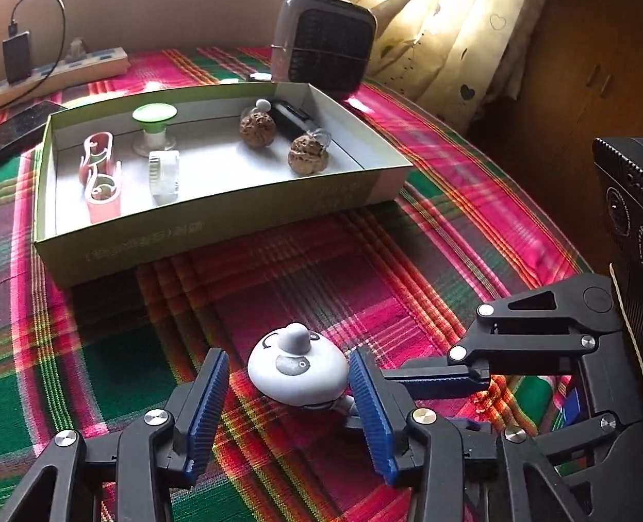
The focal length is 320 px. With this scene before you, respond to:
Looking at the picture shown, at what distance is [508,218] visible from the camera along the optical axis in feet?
1.03

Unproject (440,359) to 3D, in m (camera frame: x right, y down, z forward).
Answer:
(0.051, 0.041, 0.124)

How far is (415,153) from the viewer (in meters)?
0.33

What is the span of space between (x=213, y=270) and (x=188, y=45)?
518 millimetres

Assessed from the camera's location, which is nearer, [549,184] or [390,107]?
[390,107]

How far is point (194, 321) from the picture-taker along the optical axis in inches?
5.38

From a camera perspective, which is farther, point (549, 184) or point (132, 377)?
point (549, 184)

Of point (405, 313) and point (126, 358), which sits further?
point (405, 313)

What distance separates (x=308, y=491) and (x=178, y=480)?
6.7 centimetres

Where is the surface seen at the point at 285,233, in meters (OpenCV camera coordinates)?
(-0.022, -0.017, 0.190)

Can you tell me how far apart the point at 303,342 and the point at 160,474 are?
0.07 meters

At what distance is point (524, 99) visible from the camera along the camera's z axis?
30.88 inches

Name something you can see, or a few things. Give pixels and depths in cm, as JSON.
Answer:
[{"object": "green-topped spool", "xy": [154, 125], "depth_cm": 18.7}, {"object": "power strip", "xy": [47, 87], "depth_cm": 23.5}, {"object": "white panda-shaped gadget", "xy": [296, 378], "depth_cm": 10.8}, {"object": "green open box", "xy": [211, 229], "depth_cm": 15.6}, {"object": "small heater", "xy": [324, 43], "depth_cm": 29.4}]

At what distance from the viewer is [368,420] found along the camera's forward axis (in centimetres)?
8.6

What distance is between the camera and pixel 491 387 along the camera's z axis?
16.1cm

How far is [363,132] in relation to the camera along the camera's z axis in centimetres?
25.2

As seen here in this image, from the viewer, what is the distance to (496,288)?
22.4 centimetres

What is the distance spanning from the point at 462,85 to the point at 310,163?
0.85m
